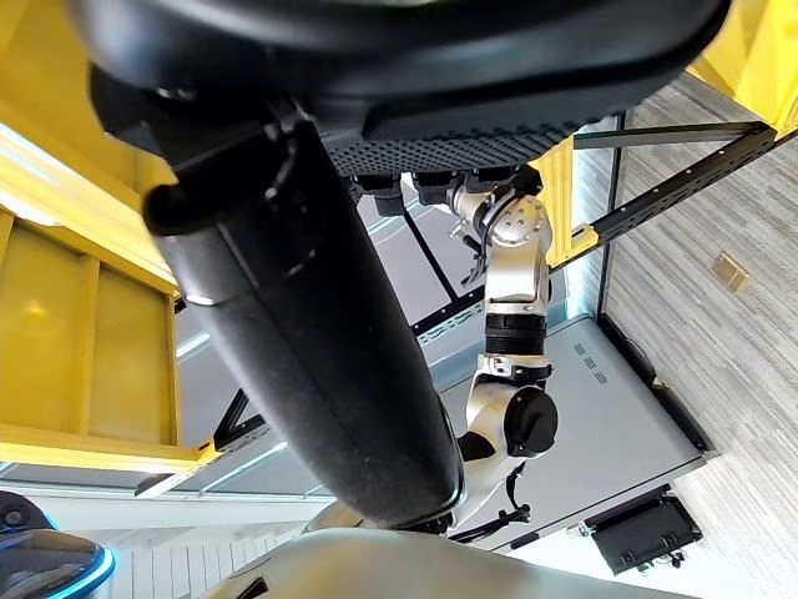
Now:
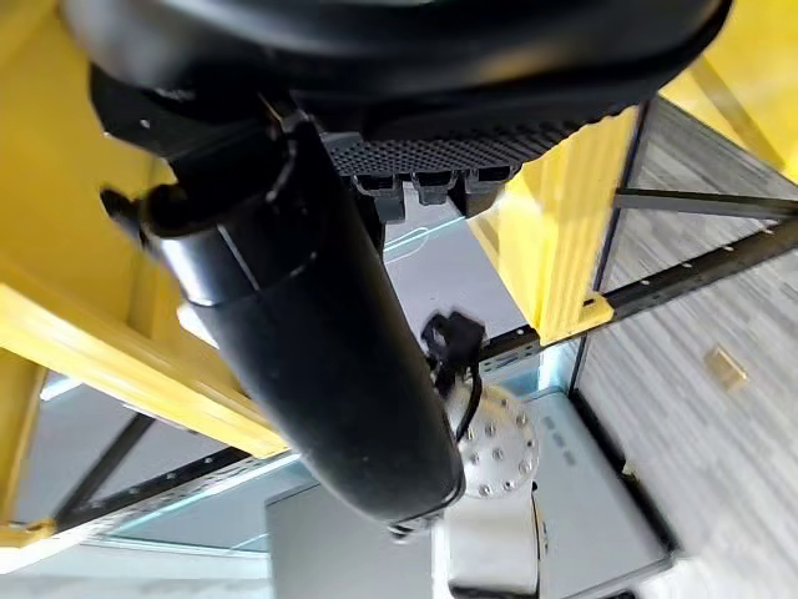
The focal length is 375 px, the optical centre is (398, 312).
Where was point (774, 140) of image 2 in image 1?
[724, 73]
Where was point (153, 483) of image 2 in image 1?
hidden
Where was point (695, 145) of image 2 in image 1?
hidden
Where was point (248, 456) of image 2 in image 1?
hidden
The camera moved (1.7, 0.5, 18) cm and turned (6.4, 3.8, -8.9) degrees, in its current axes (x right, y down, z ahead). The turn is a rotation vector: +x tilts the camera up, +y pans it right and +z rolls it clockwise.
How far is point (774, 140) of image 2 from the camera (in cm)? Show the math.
Same point in image 1: (724, 73)
Lens distortion: small
Corrected for the turn = (724, 73) rotated by (-6.4, -3.8, 8.9) degrees = (693, 183)
Shift in x = 693 - 774 = -81 px
Pixels from centre = 693 - 398 = 295 px
Depth = (focal length * move right - pixels from centre * move ahead) / shift = (375 * 1.7 - 295 * 18) / (-81) = (637.5 - 5310) / (-81) = -4672.5 / (-81) = 57.7 cm
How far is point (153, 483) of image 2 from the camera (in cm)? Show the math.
Same point in image 1: hidden, so can't triangulate
Depth by eye ≈ 58.8 cm
